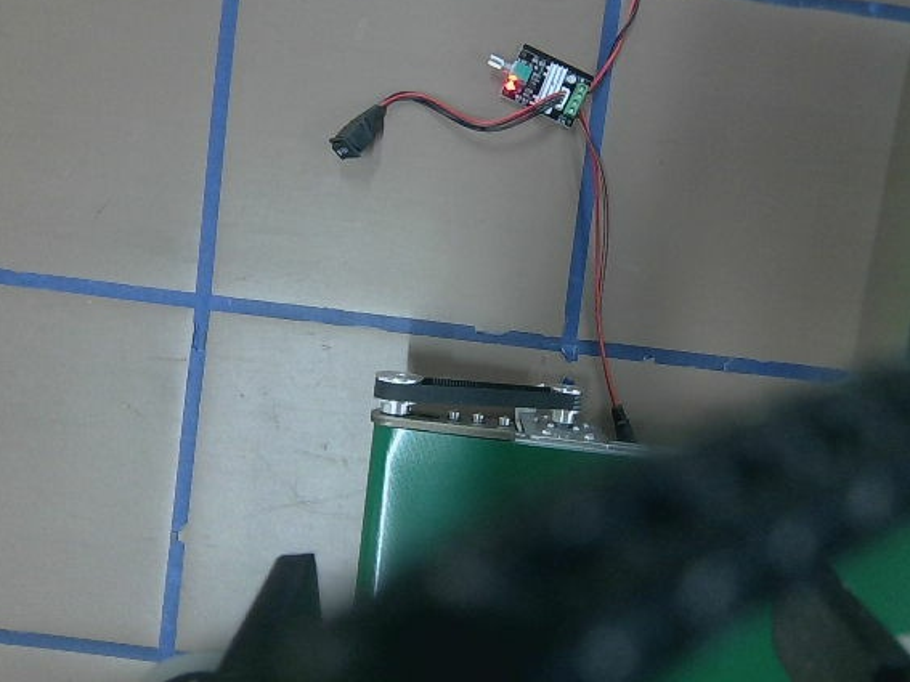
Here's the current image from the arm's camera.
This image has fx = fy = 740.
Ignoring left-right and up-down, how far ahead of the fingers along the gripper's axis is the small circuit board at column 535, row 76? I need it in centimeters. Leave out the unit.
32.5
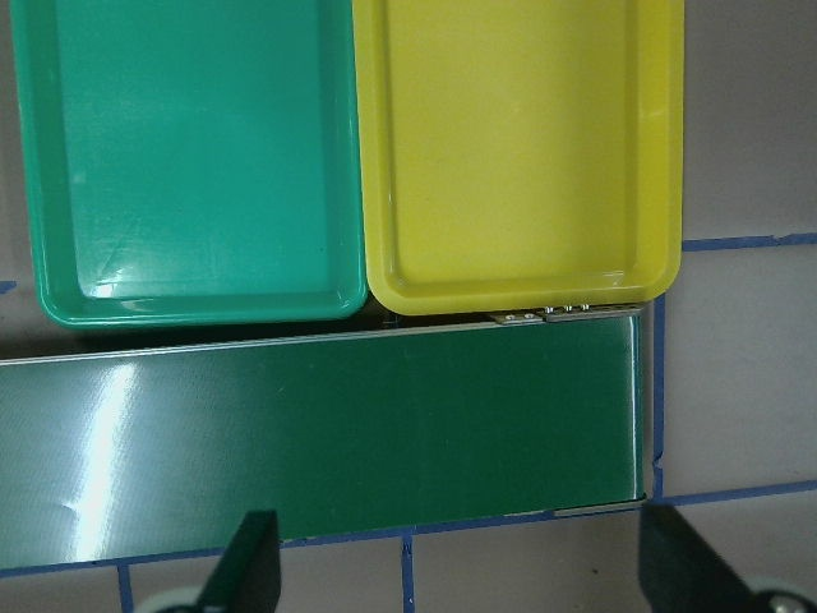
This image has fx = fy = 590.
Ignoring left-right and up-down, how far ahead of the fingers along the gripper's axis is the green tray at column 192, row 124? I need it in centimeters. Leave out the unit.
32.5
